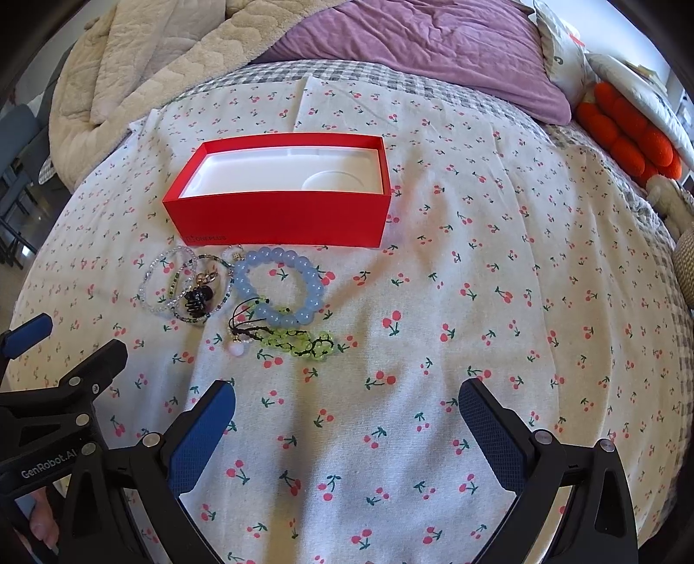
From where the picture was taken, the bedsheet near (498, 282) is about 207 mm away.
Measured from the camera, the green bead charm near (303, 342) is 180 mm away.
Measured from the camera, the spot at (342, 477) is 132 mm away.
